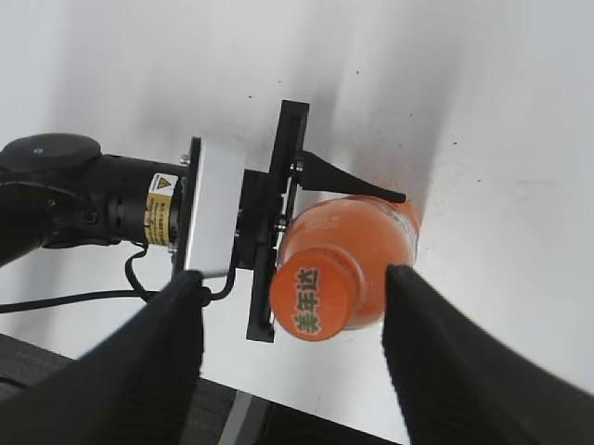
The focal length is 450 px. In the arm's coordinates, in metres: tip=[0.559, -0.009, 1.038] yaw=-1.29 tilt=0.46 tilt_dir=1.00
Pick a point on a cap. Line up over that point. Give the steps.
Cap: pixel (312, 298)
Spot straight below the gripper: (318, 277)
Gap right in the picture ~ -0.003 m
Gap up in the picture ~ -0.006 m
Picture right, in the arm's axes = (cos(yaw), sin(yaw)) = (cos(-1.29), sin(-1.29)) = (0.277, -0.961)
Picture up, in the arm's axes = (-sin(yaw), cos(yaw)) = (0.961, 0.277)
Move = gap right * picture right + gap up * picture up = -0.003 * (0.277, -0.961) + (-0.006) * (0.961, 0.277) = (-0.007, 0.001) m
Target = tip + move = (0.559, -0.009) + (-0.007, 0.001) = (0.552, -0.008) m
Distance to move = sqrt((-0.007)**2 + 0.001**2) = 0.007 m
Lined up before the move (within 0.02 m)? 0.007 < 0.02, so yes
